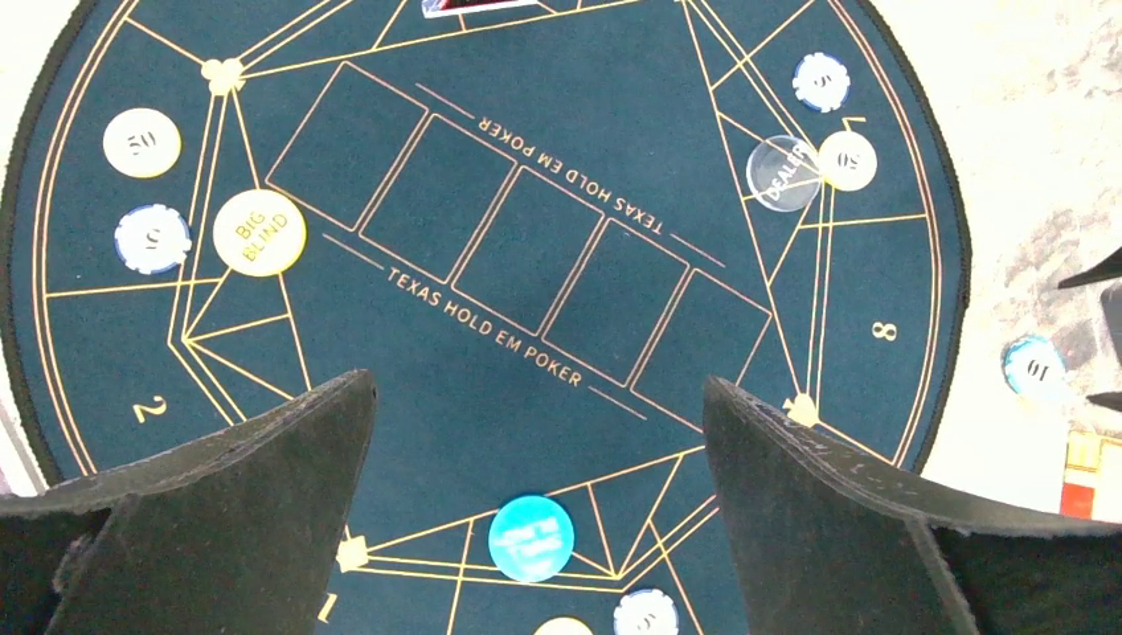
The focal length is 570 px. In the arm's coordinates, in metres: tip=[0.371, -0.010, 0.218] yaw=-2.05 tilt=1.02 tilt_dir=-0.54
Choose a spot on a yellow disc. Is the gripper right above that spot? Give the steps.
Yellow disc: pixel (258, 230)
Where the gripper would land: (515, 390)
Gap right in the image ≈ -0.151 m
Gap up in the image ≈ 0.089 m
Image right, in the arm's axes = (cos(yaw), sin(yaw)) = (cos(-2.05), sin(-2.05)) = (-0.461, -0.887)
Image up, in the arm's axes = (-sin(yaw), cos(yaw)) = (0.887, -0.461)
Move = gap right × image right + gap up × image up = -0.151 × (-0.461, -0.887) + 0.089 × (0.887, -0.461) = (0.149, 0.093) m
Target = tip + move = (0.371, -0.010) + (0.149, 0.093) = (0.520, 0.083) m
Distance to move = √(0.149² + 0.093²) = 0.176 m
Lined up (within 0.02 m)? 0.176 ≥ 0.02, so no
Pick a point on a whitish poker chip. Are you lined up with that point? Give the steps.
Whitish poker chip: pixel (819, 82)
Where the gripper would land: (515, 390)
Gap right in the image ≈ 0.199 m
Gap up in the image ≈ 0.207 m
Image right, in the arm's axes = (cos(yaw), sin(yaw)) = (cos(-2.05), sin(-2.05)) = (-0.461, -0.887)
Image up, in the arm's axes = (-sin(yaw), cos(yaw)) = (0.887, -0.461)
Move = gap right × image right + gap up × image up = 0.199 × (-0.461, -0.887) + 0.207 × (0.887, -0.461) = (0.092, -0.272) m
Target = tip + move = (0.371, -0.010) + (0.092, -0.272) = (0.463, -0.282) m
Distance to move = √(0.092² + (-0.272)²) = 0.287 m
Lined up (within 0.02 m)? 0.287 ≥ 0.02, so no
